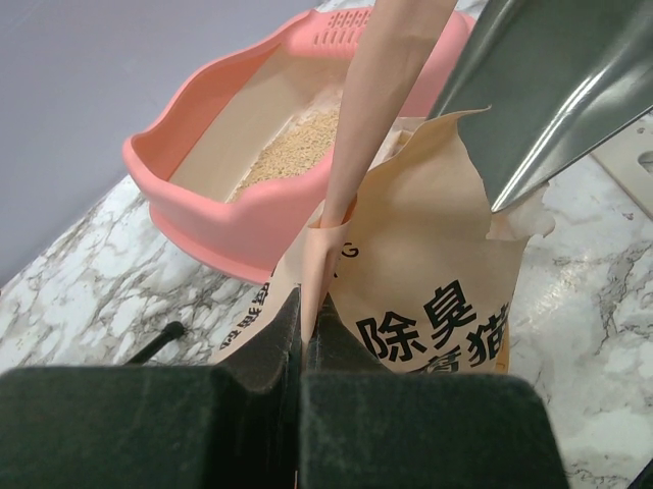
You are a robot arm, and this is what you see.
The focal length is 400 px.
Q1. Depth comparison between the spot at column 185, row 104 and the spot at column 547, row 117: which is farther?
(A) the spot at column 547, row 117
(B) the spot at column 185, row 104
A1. B

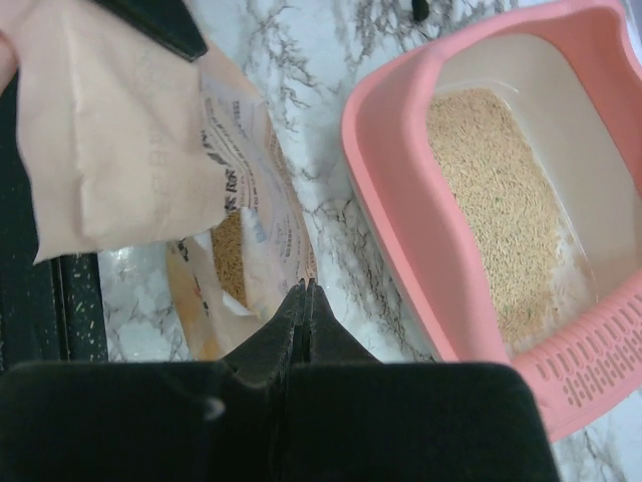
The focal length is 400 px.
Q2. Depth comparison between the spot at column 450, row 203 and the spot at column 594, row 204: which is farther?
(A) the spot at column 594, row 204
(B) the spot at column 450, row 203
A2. A

